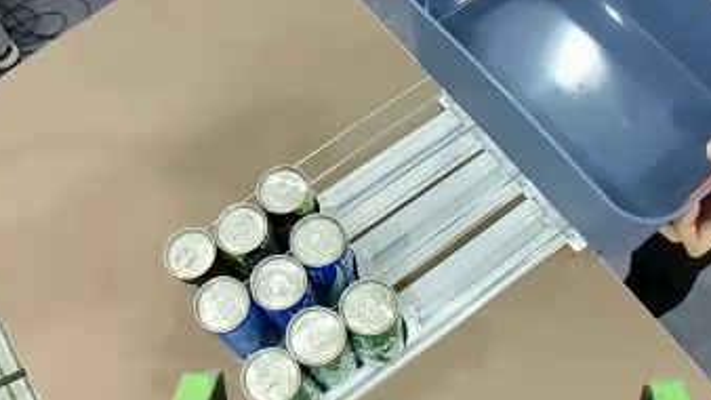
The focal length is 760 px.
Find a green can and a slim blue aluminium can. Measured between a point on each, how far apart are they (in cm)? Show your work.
Green can: at (371, 312), depth ≈ 64.6 cm
Slim blue aluminium can: at (278, 283), depth ≈ 65.8 cm
Difference across the image ≈ 8.6 cm
Depth difference = 65.8 − 64.6 = 1.2 cm
Distance = √(difference across the image² + depth difference²) = √(8.6² + 1.2²) = 8.7 cm
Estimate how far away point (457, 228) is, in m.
0.821
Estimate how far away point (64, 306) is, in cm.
80.2
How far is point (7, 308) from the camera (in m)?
0.802
